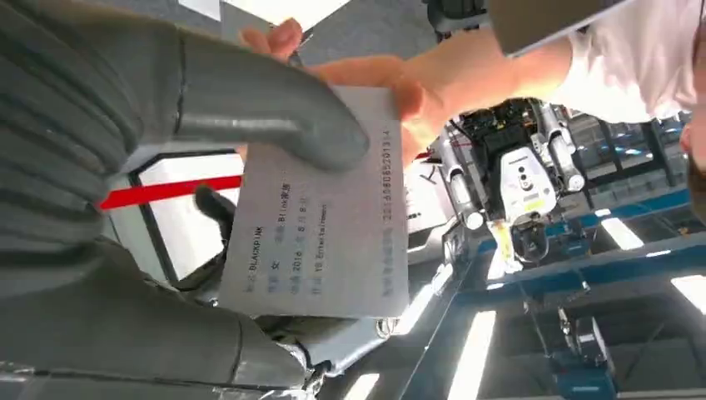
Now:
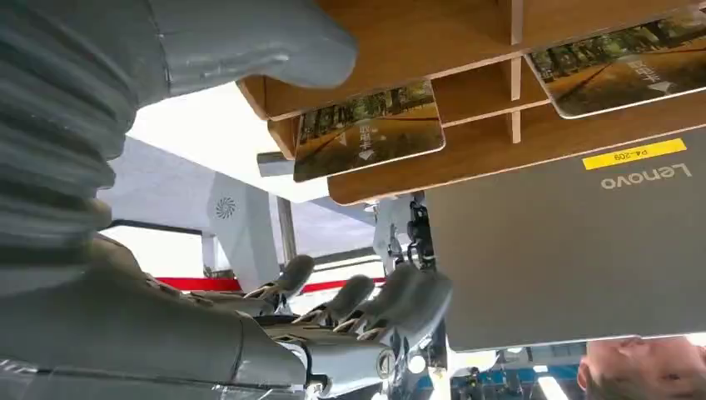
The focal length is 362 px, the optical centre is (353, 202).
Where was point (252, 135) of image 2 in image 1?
out of view
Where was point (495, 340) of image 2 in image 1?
[570, 15]
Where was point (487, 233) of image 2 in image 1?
out of view
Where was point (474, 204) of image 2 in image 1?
out of view
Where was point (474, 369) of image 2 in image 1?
[534, 214]
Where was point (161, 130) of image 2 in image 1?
out of view
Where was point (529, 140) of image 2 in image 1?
out of view
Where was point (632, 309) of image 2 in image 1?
out of view
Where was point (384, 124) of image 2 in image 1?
out of view
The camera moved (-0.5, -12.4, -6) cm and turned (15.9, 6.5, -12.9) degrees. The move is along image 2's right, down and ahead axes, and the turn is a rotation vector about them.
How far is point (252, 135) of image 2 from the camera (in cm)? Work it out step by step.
In image 1: out of view, so can't triangulate
Depth by eye ≈ 41.1 cm
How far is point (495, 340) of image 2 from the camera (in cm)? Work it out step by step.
In image 1: (570, 15)
Lens distortion: small
With the camera's turn undone = (570, 15) rotated by (-15.9, -6.5, 12.9) degrees = (524, 175)
Disparity in y = 175 - 340 = -165 px
Pixels from centre = 175 - 202 = -27 px
Depth = (focal length * move down - pixels from centre * move ahead) / disparity = (362 * (-12.4) - (-27) * (-6)) / (-165) = (-4488.8 - 162) / (-165) = -4650.8 / (-165) = 28.2 cm
